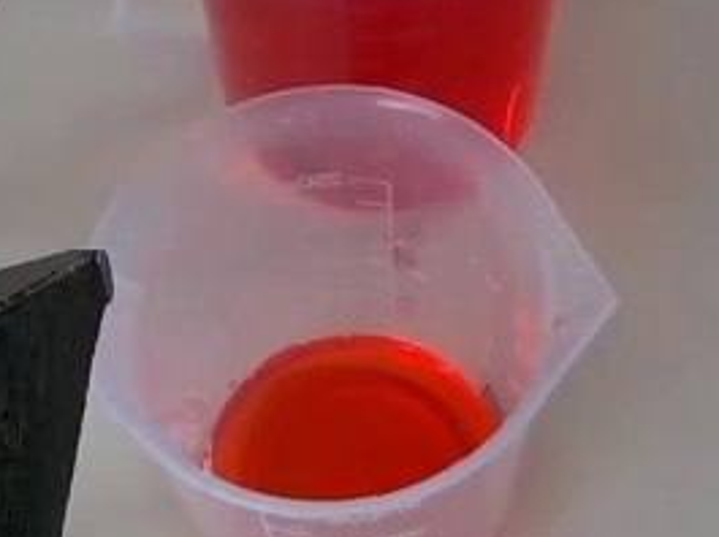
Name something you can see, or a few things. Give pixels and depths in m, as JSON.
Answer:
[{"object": "little red liquid", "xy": [348, 416], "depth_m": 0.222}]

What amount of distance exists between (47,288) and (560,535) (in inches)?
6.33

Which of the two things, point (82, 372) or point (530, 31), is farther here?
point (530, 31)

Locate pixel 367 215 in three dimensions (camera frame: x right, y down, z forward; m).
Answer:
(0.002, -0.010, 0.209)

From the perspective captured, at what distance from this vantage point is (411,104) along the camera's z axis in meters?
0.186

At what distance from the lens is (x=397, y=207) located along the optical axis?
20.7cm

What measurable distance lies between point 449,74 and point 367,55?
0.021 metres

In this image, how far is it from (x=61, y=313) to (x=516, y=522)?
15.5cm

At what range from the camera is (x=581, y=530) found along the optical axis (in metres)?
0.221

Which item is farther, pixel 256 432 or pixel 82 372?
pixel 256 432

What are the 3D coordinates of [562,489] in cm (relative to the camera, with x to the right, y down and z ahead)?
(4.3, 4.6, 22.6)

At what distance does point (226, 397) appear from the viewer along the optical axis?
22.4 cm

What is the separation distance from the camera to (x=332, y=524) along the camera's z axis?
0.170 m

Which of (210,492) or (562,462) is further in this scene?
(562,462)

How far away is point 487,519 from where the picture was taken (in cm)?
20.9

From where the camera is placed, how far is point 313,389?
225mm

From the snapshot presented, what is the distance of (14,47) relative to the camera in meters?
0.296

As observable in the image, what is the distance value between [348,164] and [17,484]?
0.426ft
